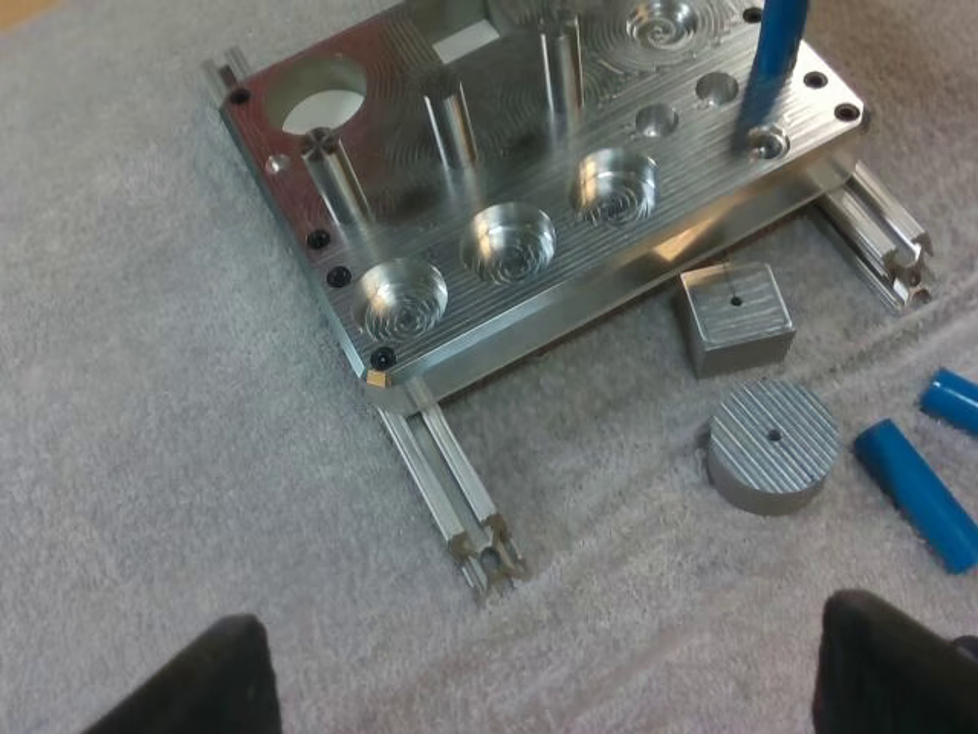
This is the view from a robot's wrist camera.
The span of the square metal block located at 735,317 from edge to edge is 0.044 m.
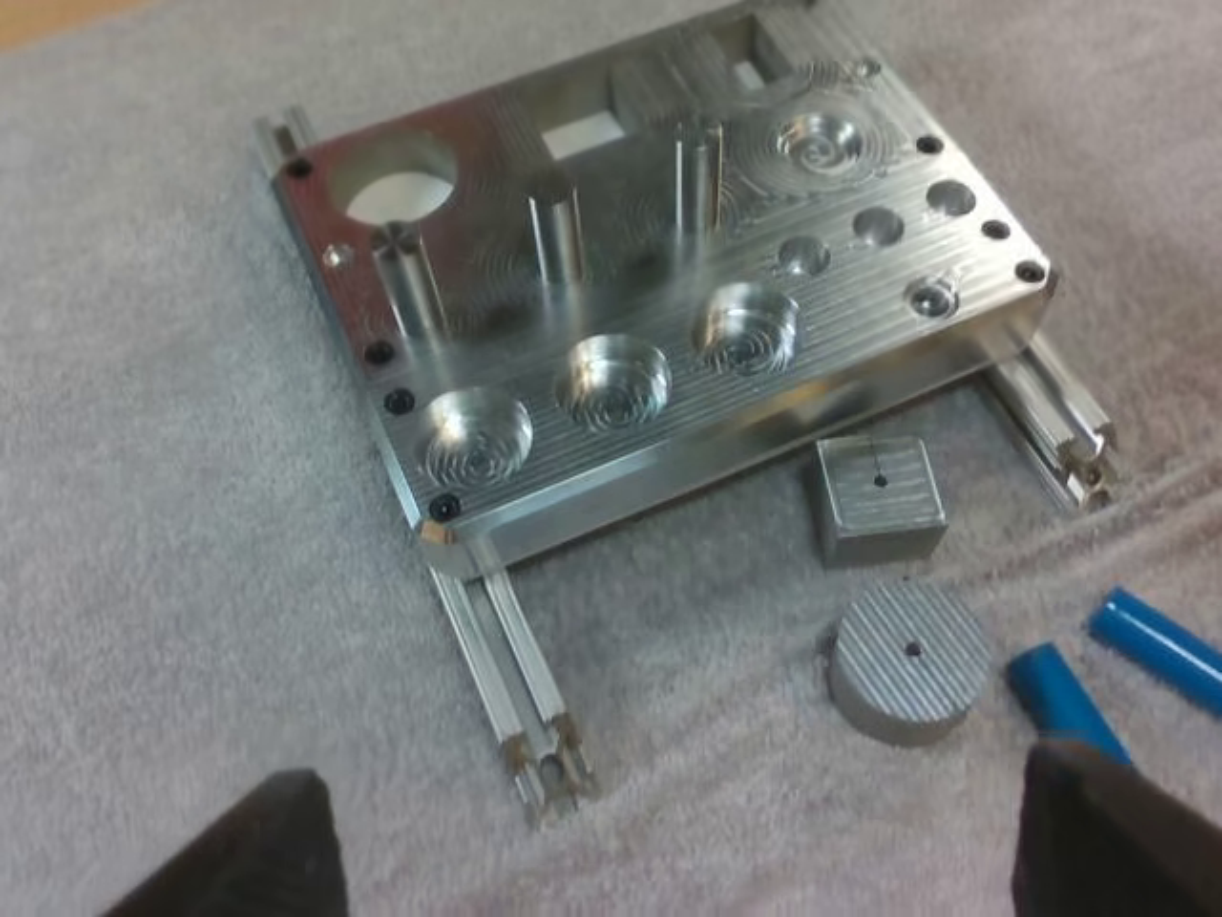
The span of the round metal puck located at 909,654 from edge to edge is 0.048 m.
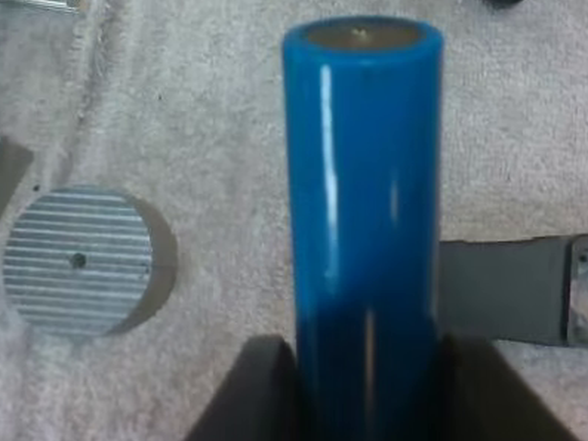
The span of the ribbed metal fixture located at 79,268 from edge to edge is 0.049 m.
